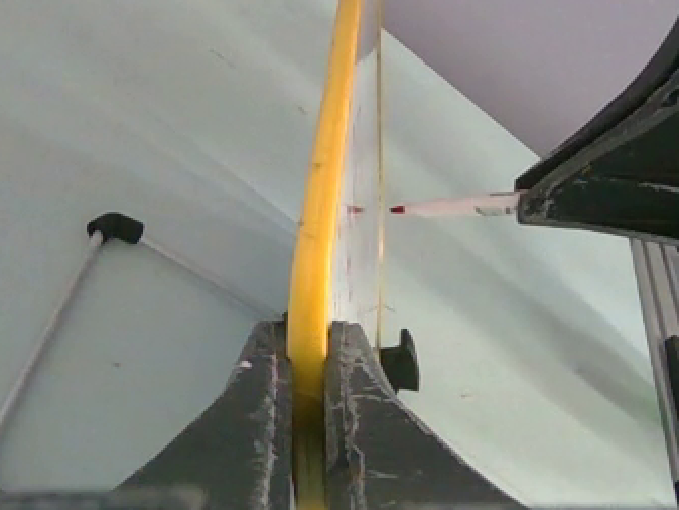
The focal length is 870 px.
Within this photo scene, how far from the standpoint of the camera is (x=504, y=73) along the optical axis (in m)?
0.811

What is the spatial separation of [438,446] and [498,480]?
37.6 cm

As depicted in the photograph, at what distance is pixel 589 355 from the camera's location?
607mm

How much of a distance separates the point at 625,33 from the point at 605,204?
46.4cm

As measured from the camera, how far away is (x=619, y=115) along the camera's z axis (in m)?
0.367

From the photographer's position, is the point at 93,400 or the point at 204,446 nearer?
the point at 204,446

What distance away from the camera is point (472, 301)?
55.3 centimetres

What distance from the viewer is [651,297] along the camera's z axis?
748mm

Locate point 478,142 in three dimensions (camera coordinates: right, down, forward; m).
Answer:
(0.119, -0.097, 0.744)

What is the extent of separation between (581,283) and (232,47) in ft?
1.066

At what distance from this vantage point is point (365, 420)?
97mm

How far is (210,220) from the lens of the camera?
17.07 inches

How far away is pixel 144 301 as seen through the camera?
1.206ft

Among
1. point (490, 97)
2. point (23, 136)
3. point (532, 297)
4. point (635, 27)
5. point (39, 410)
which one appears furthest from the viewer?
point (490, 97)

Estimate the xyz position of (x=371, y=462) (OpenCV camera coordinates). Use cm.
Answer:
(0.3, 2.0, 8.5)

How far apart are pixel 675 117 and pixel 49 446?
0.264 meters

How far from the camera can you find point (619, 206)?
1.208ft

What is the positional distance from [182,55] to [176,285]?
0.190 meters

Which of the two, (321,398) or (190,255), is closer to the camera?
(321,398)

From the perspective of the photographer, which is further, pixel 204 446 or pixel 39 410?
pixel 39 410

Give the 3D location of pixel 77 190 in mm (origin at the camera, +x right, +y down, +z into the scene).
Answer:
(-117, -29, 386)

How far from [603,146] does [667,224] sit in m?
0.045

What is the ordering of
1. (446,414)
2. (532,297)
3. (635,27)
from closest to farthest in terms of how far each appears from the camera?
1. (446,414)
2. (532,297)
3. (635,27)
